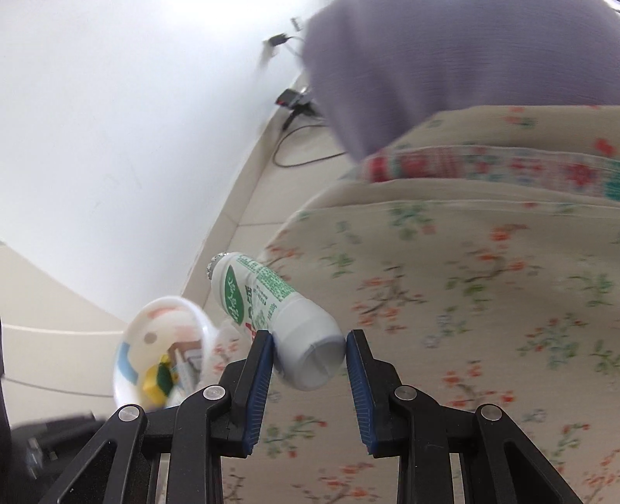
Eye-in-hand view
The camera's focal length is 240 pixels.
What depth would a depth sensor at the camera report for the bottle at (267, 310)? Report lengths in centimeters. -> 12.1
Range to the surface at (297, 368)? Report lengths in centimeters. -> 10.0
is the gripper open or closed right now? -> it's partly open, with a gap between the two fingertips.
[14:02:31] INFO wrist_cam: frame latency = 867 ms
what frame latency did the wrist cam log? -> the wrist cam logged a frame latency of 867 ms.
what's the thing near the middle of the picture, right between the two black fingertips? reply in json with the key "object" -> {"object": "white bottle with a green label"}
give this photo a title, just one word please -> bedside
